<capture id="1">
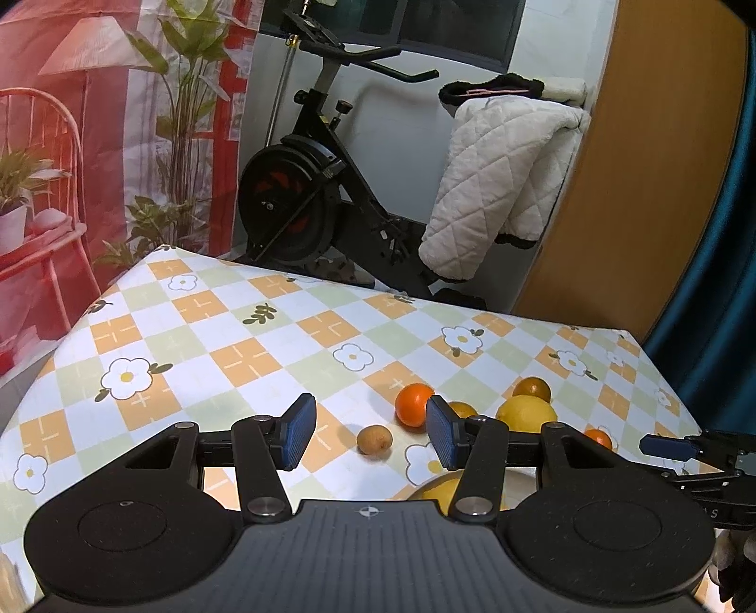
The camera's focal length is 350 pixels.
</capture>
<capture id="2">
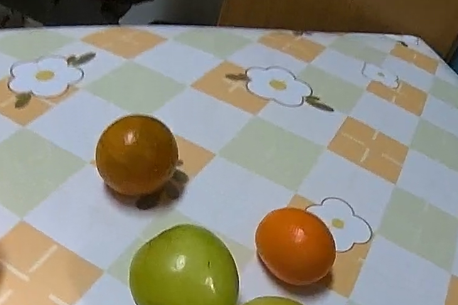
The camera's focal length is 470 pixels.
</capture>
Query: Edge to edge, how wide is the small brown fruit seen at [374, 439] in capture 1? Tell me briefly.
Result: Something like 2.9 cm.
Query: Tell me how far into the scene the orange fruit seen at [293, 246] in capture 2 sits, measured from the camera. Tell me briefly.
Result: Depth: 22.3 cm.
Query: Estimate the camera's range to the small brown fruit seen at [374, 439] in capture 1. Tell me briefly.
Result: Roughly 27.3 cm.
